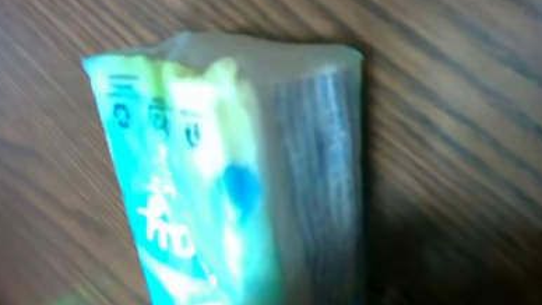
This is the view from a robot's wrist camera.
[INFO] depth difference (the spot at pixel (252, 9) farther than the spot at pixel (287, 97)): 0.026 m
[INFO] depth difference (the spot at pixel (16, 21) farther than the spot at pixel (467, 242)): 0.085 m
[INFO] depth difference (the spot at pixel (145, 211) farther than the spot at pixel (509, 104)): 0.024 m
[INFO] lens-to-spot at pixel (368, 297) distance: 0.093 m
